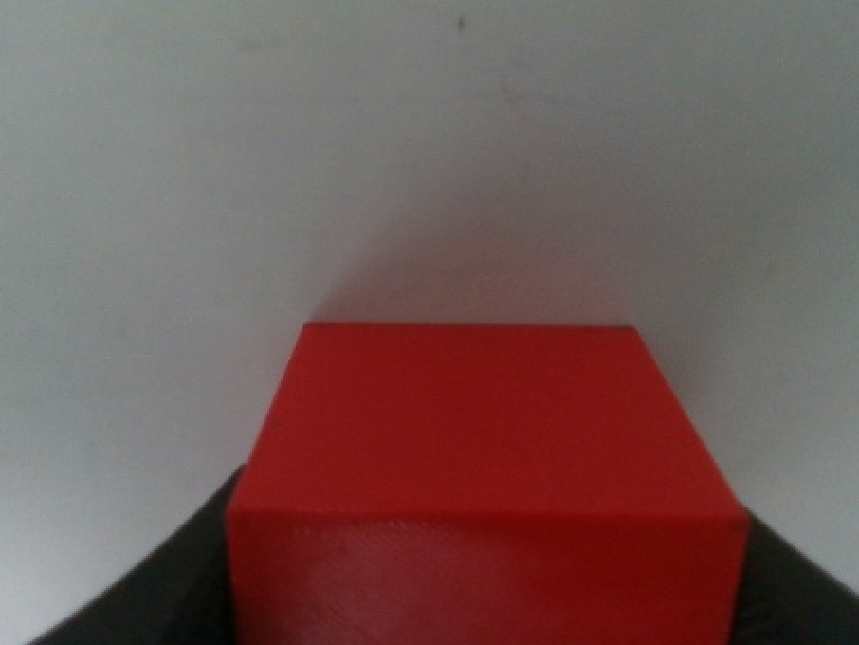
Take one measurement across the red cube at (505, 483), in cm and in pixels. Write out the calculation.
Actual span: about 5.4 cm
Opposite edges: (239, 483), (727, 483)
Apparent span = 727 - 239 = 488 px
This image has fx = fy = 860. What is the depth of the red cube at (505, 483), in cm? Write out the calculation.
Depth = focal length * actual span / apparent span = 860 * 5.4 / 488 = 9.5 cm
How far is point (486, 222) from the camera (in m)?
0.133
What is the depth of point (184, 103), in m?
0.126
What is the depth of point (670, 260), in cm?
13.5
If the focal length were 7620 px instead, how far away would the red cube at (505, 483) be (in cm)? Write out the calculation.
Depth = focal length * actual span / apparent span = 7620 * 5.4 / 488 = 84.3 cm
